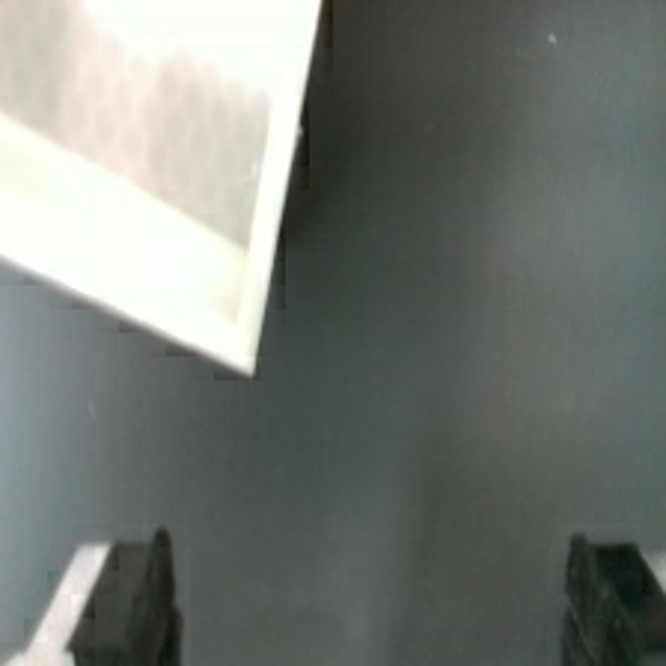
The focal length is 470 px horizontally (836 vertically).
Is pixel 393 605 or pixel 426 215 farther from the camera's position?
pixel 393 605

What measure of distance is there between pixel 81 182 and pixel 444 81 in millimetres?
100

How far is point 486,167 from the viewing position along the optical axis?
13.9 cm

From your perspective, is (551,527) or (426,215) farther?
(551,527)

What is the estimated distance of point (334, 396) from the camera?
0.146 m

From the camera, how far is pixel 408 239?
0.460ft

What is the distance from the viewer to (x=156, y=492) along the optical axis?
144 millimetres

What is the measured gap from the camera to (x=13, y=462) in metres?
0.137

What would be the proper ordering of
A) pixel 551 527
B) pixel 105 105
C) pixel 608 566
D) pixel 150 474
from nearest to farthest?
pixel 608 566
pixel 105 105
pixel 150 474
pixel 551 527

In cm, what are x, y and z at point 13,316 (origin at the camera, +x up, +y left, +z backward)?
(0.2, 8.9, -13.0)

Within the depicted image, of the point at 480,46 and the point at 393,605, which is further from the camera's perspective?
the point at 393,605

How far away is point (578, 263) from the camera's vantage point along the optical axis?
0.148m

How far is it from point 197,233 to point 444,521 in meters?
0.095

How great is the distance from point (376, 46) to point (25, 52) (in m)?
0.090

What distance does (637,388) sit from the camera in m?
0.159

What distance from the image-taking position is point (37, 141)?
0.401ft

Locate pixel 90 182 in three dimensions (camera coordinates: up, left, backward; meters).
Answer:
(0.022, 0.066, -0.125)

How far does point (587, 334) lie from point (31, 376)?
16.9cm

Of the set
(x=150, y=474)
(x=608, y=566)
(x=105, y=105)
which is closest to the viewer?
(x=608, y=566)

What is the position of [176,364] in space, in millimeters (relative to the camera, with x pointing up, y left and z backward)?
(-6, 47, -138)

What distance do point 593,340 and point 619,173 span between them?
0.100ft

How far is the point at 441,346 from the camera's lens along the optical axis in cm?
14.8

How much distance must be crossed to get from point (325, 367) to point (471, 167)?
0.055m
